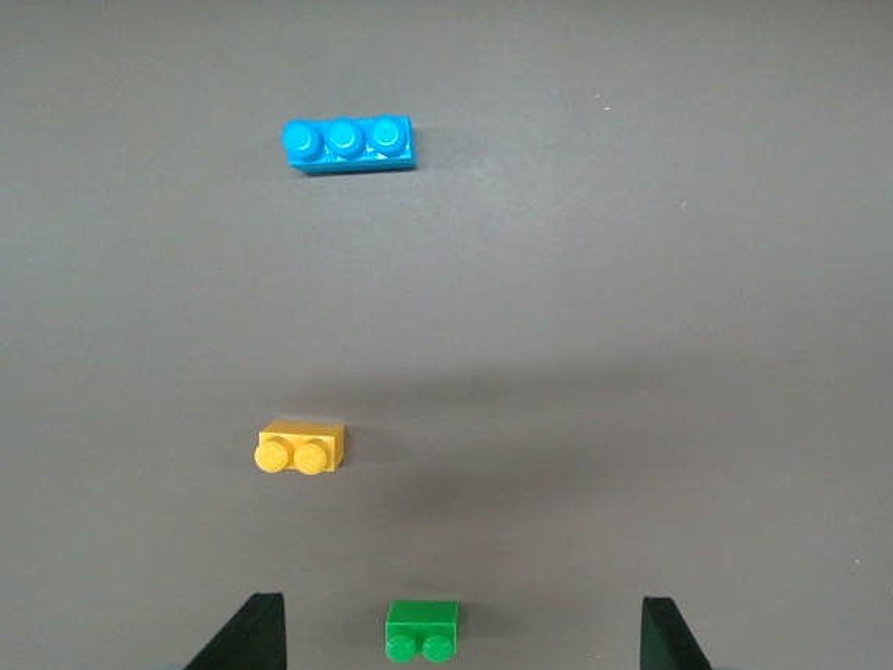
Q1. If the blue brick near 348,144 slid straight toward the gripper, which way would it move across this image, left or right?
A) left
B) right
A1. B)

Q2. Moving sideways, through which edge could the yellow block near 302,450 leave the frame only after the longer trip: left or right?
A) right
B) left
A2. A)

Q3. Does the right half of the photo contain more or less of the yellow block near 302,450 than the left half?
A) more
B) less
A3. B)

Q4. Is the statement 'the green brick near 423,631 is to the left of the gripper, as the camera sees it' false or true?
A) false
B) true
A4. B)

